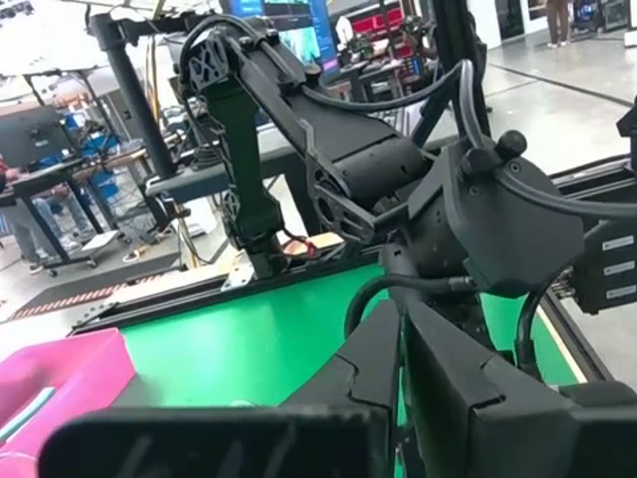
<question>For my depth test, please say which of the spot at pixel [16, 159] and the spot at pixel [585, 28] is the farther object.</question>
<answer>The spot at pixel [585, 28]</answer>
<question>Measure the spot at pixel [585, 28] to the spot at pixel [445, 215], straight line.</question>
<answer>6900mm</answer>
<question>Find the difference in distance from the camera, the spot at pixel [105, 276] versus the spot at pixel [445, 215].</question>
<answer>3628mm</answer>
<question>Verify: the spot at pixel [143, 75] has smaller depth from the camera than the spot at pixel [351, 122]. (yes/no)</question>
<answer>No</answer>
